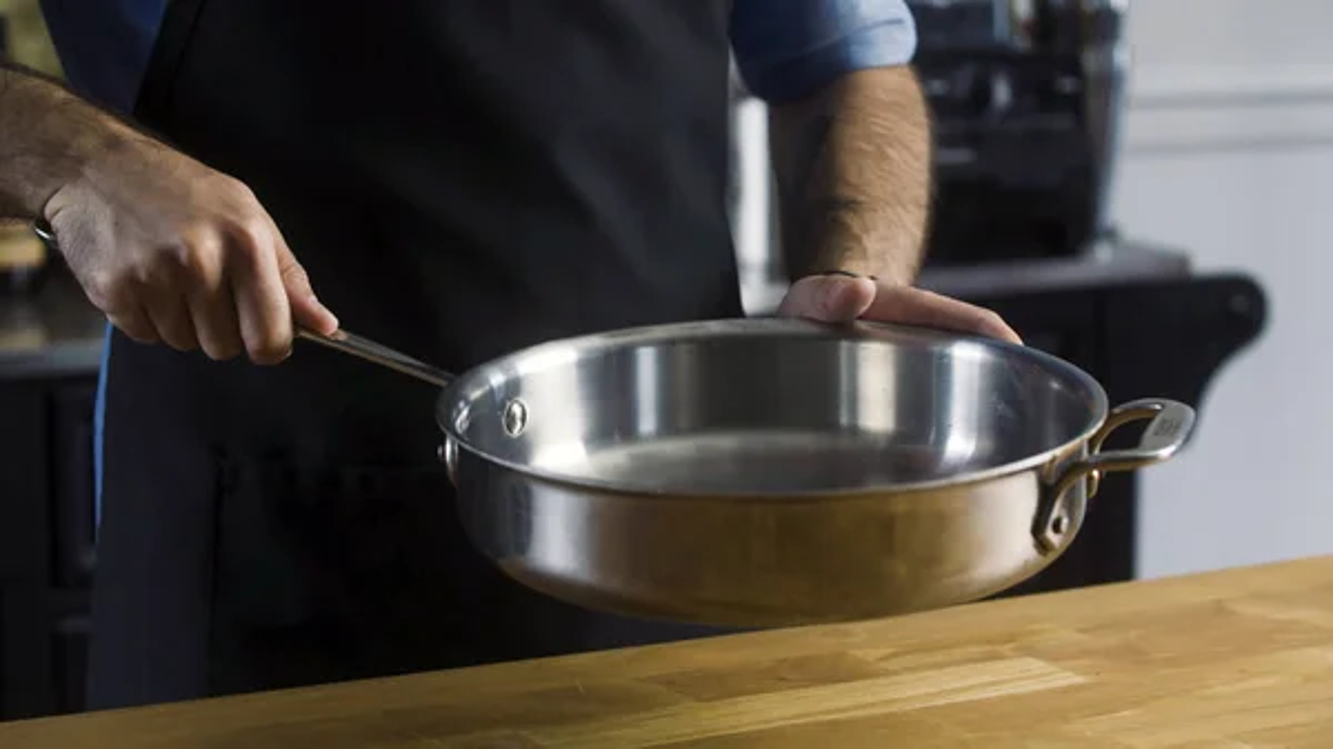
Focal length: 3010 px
Q: What's the depth of the pan handle at (1100,461) in this frame, in meters? Format: JSON
A: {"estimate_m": 1.24}
Q: Depth reading at point (703,301), in meters? Format: JSON
A: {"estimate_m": 1.70}
Q: Depth reading at point (632,125), in meters? Format: JSON
A: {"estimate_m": 1.67}
Q: dist the pan handle at (1100,461) to point (129,18), in meters? Format: JSON
A: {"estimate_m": 0.63}
Q: Please report the distance between the lens and point (438,536). Answer in meters. Format: JSON
A: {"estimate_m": 1.62}
